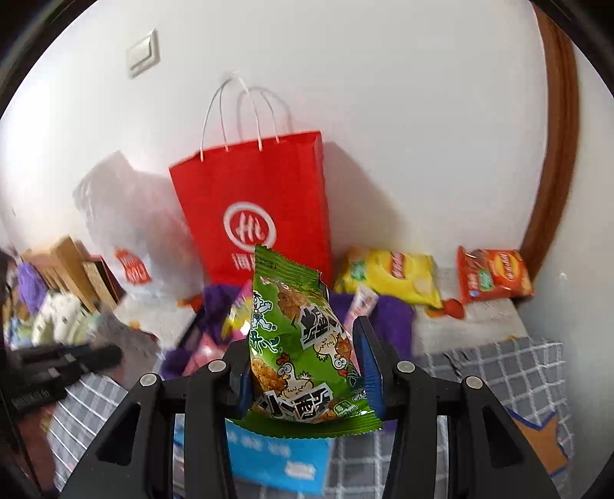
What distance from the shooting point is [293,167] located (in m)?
0.270

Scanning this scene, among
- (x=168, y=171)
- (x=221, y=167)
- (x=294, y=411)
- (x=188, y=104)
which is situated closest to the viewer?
(x=294, y=411)

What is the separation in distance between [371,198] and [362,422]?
1.210ft

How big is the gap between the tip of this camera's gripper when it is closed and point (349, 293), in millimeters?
256

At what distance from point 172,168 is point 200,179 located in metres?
0.052

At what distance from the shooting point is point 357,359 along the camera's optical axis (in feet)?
0.322

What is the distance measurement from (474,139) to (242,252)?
1.450 feet

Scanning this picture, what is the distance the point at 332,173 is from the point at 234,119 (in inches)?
7.63

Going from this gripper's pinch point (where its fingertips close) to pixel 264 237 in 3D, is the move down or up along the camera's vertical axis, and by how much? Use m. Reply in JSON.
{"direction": "up", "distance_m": 0.071}

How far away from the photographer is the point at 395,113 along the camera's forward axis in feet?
0.979

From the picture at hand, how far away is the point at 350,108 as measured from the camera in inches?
12.00

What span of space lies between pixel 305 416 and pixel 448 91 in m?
0.430

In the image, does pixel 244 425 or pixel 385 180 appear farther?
pixel 385 180

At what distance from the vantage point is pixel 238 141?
0.355m

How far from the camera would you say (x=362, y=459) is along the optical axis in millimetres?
194

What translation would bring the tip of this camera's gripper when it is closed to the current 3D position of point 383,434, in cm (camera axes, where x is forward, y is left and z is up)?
(8.7, -8.4, -17.0)

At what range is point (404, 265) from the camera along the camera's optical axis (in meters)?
0.404

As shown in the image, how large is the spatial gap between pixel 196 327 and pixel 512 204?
65.0 centimetres

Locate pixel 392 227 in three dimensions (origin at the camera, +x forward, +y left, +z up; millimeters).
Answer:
(424, -151, 64)

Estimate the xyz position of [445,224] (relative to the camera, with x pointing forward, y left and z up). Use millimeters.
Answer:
(403, -258, 70)

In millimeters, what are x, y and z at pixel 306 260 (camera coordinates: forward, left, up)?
(355, 8, 2)

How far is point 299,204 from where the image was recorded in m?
0.301

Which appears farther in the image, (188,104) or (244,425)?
(188,104)

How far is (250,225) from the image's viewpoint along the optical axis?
13.23 inches

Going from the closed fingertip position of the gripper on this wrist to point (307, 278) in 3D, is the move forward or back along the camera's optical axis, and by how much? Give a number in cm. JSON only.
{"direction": "back", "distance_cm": 1.8}

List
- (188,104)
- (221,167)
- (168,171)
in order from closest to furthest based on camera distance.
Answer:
(221,167), (188,104), (168,171)

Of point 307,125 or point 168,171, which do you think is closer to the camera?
point 307,125
